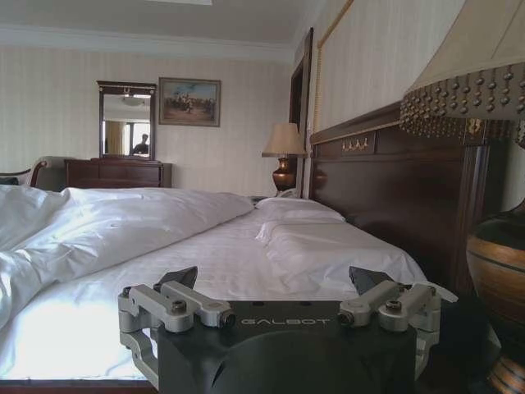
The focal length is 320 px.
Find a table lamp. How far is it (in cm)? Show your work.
Position in the image: (283, 145)
Edges: (274, 125), (294, 184)
Size in pixels = √((294 − 274)² + (184 − 125)²) = 62 px
True size ≈ 60.8 cm
Depth = focal length × true size ÷ size in pixels = 320 × 60.8 ÷ 62 = 313.8 cm
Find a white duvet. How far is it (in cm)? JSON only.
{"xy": [74, 233], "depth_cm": 107.1}
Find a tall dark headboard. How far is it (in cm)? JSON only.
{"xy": [416, 192], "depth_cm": 112.1}
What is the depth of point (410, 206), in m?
1.16
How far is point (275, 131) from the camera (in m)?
3.06
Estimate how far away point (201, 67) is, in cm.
423.3
